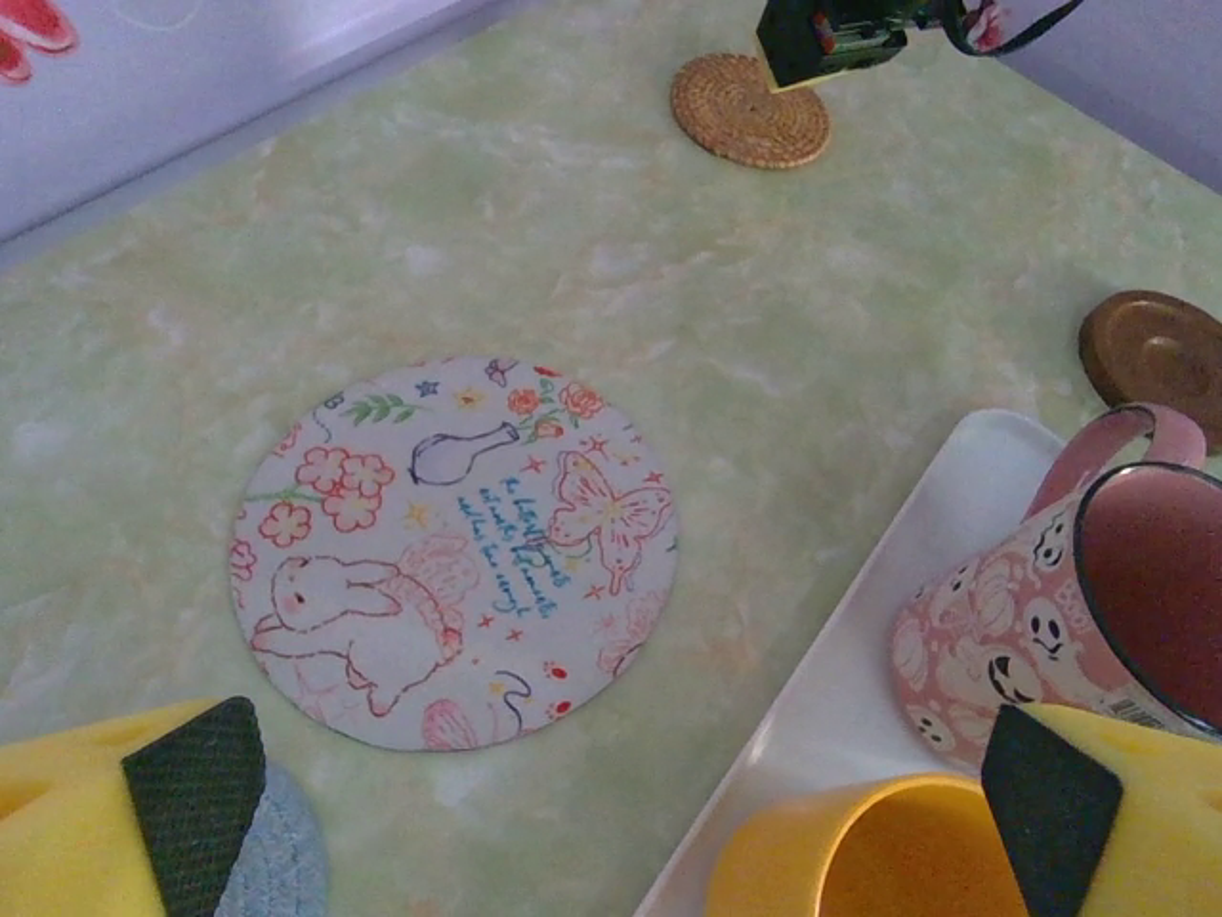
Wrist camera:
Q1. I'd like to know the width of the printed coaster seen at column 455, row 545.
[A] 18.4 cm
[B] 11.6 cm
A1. A

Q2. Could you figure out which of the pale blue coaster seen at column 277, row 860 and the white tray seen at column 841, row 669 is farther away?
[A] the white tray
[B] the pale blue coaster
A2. A

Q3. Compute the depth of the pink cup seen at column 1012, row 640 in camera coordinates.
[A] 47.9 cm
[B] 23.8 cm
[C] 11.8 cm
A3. B

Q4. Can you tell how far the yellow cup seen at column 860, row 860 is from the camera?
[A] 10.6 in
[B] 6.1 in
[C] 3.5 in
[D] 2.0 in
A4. A

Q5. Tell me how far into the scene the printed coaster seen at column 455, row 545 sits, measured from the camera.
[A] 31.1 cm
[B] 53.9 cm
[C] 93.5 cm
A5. A

